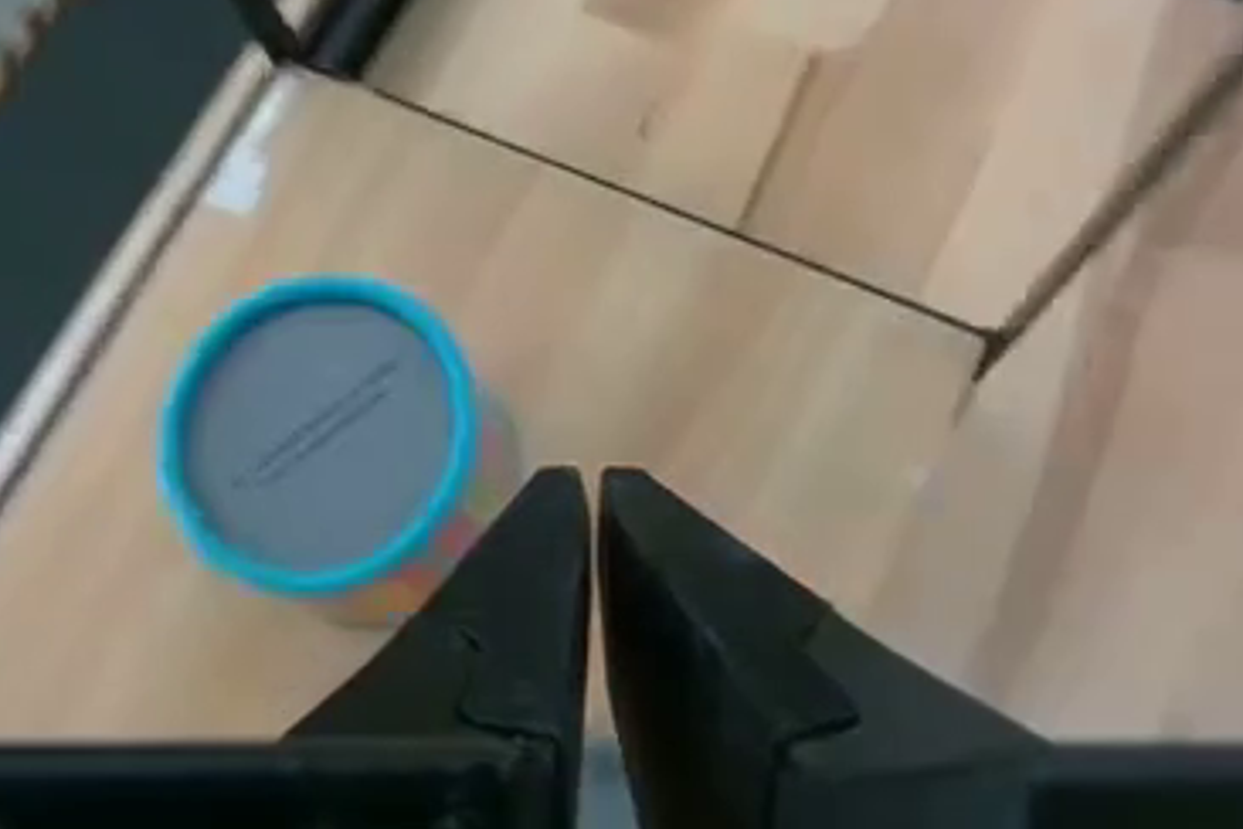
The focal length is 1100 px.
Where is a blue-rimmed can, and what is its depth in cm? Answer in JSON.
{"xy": [334, 436], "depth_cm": 20.5}
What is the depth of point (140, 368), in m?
0.283
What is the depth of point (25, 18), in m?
1.461
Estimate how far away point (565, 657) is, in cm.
6.7
